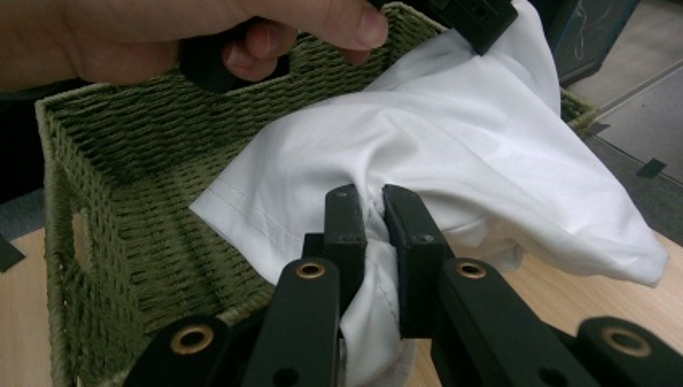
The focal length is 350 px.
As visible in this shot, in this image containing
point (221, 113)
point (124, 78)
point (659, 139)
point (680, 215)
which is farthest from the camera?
point (659, 139)

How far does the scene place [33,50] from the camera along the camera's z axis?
0.12 meters

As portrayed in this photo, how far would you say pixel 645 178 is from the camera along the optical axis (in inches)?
51.30

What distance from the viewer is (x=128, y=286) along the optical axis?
0.28 metres

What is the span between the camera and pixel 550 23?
124.1cm

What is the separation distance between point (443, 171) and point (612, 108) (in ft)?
6.42

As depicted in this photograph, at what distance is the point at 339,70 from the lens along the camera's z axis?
436mm

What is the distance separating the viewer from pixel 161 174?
15.33 inches

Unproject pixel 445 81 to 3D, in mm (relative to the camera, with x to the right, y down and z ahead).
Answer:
(50, -53, 166)

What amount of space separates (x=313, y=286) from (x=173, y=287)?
279mm

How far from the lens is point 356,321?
0.07 metres

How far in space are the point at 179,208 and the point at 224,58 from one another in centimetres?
25.3

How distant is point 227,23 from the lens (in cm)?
12.2

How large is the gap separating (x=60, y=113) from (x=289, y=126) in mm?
276

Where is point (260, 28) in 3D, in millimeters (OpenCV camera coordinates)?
(-31, -64, 135)

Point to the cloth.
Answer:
(450, 128)

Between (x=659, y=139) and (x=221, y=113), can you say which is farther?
(x=659, y=139)

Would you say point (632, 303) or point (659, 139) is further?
point (659, 139)
